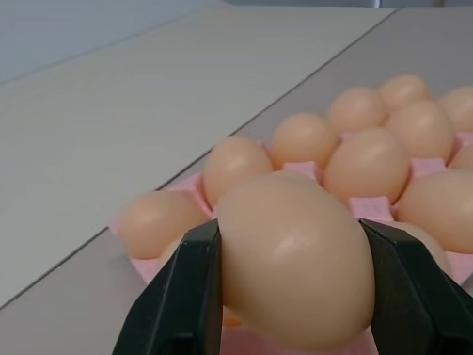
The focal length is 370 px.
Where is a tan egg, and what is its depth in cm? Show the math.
Position in the image: (370, 166)
Opposite edges: (327, 166), (409, 165)
Size in pixels = √((409 - 327)² + (166 - 165)²) = 82 px
Real size ≈ 3.9 cm
Depth = focal length · real size / size in pixels = 370 · 3.9 / 82 = 17.6 cm
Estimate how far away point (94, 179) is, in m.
0.276
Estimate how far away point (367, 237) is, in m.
0.092
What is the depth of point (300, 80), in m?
0.394
